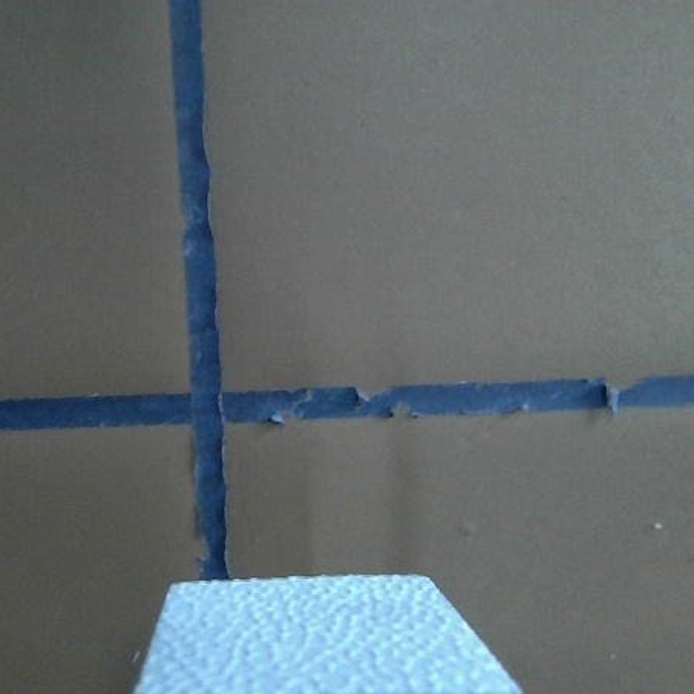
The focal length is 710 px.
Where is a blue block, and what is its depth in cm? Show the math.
Position in the image: (294, 654)
Edge pixels: (147, 655), (492, 655)
Size in the image = 492 − 147 = 345 px
Actual size ≈ 4.5 cm
Distance = focal length × actual size ÷ size in the image = 710 × 4.5 ÷ 345 = 9.3 cm
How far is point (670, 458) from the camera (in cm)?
22.2
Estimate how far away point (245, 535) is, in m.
0.222
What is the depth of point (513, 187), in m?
0.223
